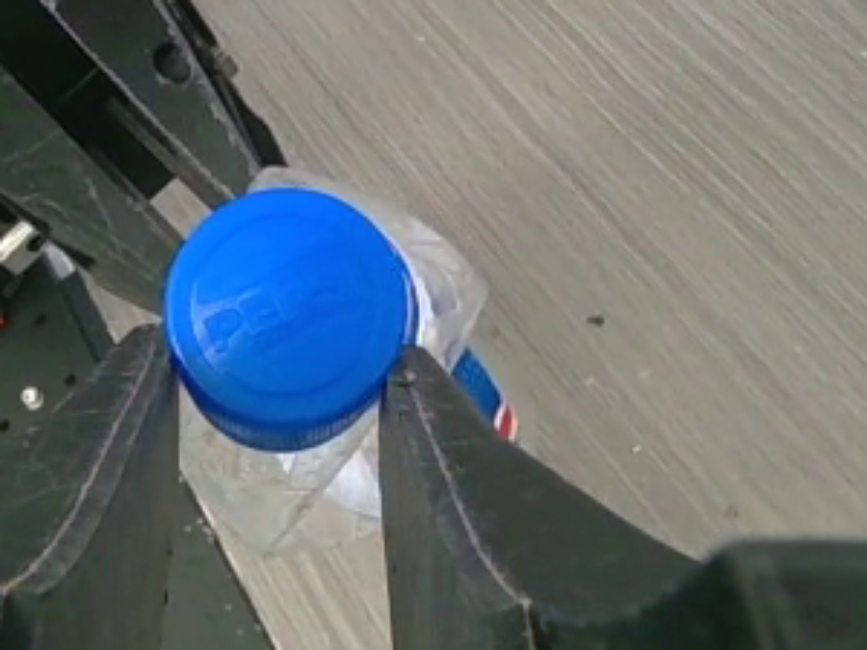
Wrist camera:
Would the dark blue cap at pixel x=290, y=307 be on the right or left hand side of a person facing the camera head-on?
right

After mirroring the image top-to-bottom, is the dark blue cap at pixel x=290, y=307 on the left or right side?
left

